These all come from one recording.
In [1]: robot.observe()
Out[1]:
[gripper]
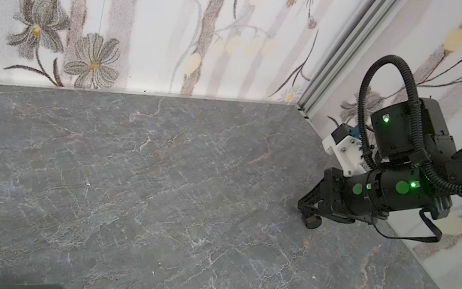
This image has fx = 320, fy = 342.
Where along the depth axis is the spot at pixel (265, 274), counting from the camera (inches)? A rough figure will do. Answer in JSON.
{"value_in": 18}
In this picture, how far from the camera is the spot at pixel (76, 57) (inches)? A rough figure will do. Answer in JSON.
{"value_in": 21}
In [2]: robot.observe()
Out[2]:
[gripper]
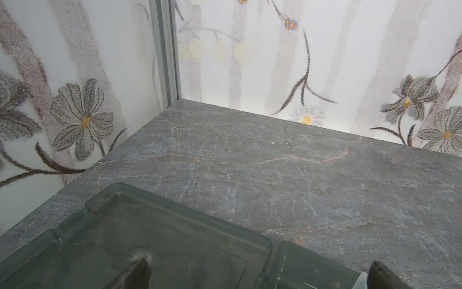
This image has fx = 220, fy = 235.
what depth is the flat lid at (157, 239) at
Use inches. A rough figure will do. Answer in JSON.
{"value_in": 9}
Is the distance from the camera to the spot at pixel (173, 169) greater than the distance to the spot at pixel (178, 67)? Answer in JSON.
{"value": false}
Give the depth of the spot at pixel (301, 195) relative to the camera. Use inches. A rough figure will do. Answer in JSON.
{"value_in": 11}
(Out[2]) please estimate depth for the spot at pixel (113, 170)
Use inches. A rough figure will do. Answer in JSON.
{"value_in": 12}
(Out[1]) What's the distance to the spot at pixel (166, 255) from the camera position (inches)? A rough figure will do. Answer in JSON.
{"value_in": 16}
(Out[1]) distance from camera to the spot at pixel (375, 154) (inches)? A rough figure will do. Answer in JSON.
{"value_in": 20}
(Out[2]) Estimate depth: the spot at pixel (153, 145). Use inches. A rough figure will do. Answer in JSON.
{"value_in": 14}
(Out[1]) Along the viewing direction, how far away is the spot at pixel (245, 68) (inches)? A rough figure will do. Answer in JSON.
{"value_in": 30}
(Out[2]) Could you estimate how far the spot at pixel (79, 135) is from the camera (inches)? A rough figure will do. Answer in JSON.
{"value_in": 14}
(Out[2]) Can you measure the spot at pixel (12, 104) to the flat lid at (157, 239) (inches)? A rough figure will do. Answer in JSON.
{"value_in": 8}
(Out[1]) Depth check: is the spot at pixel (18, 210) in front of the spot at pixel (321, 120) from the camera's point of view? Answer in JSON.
{"value": true}
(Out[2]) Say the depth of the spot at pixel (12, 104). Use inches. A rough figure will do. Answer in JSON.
{"value_in": 11}
